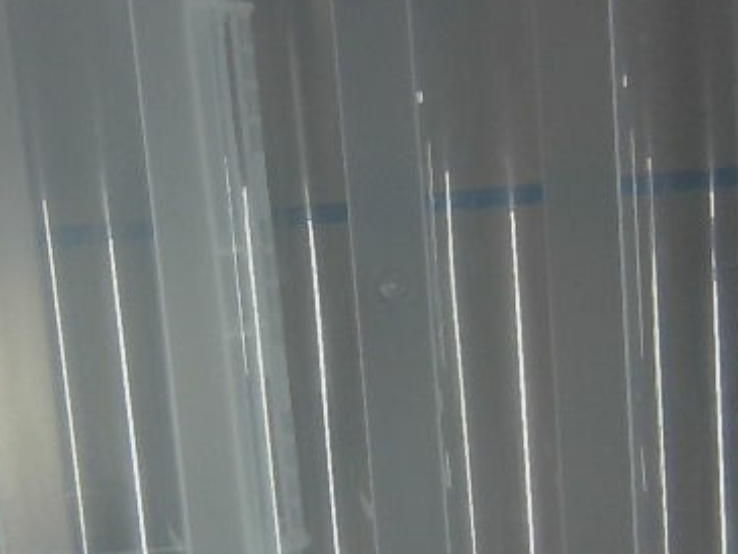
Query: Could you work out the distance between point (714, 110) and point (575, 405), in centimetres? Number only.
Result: 16.5
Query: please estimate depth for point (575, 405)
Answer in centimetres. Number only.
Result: 48.7
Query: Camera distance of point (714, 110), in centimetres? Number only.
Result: 47.0
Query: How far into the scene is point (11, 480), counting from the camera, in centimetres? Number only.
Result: 46.8
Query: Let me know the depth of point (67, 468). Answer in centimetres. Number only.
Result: 46.9
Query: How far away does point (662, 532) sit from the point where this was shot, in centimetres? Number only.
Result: 49.9
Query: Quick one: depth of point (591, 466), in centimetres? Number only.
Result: 49.2
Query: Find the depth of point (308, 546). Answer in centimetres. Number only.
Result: 49.0
